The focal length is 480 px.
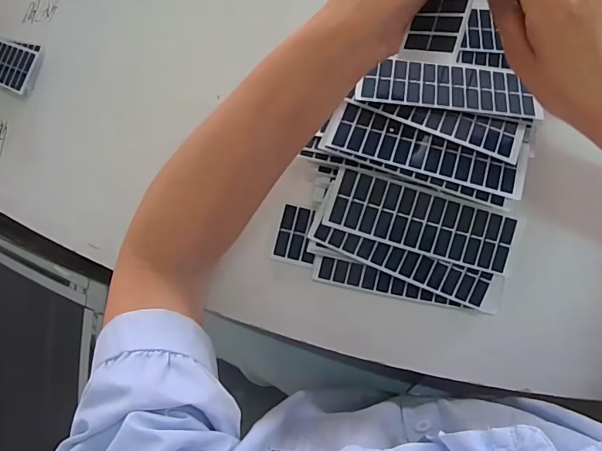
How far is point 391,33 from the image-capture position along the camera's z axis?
0.771 feet

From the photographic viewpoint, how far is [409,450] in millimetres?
230

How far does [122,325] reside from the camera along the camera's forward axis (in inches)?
10.34

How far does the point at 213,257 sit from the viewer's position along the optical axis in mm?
301

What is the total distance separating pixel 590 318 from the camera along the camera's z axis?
1.029ft

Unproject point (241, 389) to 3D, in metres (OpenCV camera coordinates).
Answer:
(-0.083, 0.214, 0.595)

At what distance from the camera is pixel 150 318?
0.867 feet

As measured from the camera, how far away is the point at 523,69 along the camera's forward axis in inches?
8.72

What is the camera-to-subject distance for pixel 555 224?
0.324 metres

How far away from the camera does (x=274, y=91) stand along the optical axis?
248 mm
